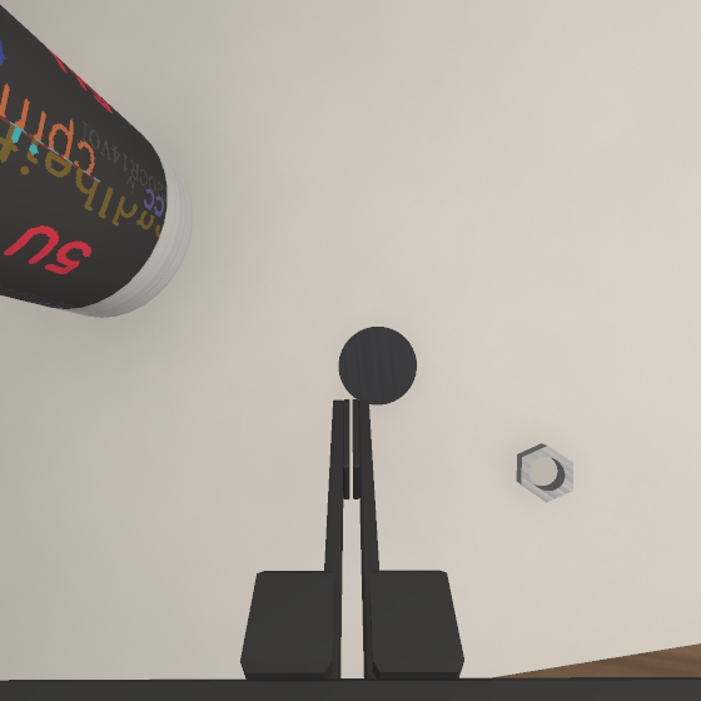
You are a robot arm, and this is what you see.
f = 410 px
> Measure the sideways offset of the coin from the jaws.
Right by 0.8 cm
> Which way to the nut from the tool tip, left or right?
Right
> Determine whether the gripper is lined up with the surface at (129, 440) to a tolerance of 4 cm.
Nope
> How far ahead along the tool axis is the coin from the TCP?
Around 1.5 cm
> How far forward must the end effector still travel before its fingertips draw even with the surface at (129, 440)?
Around 1.5 cm
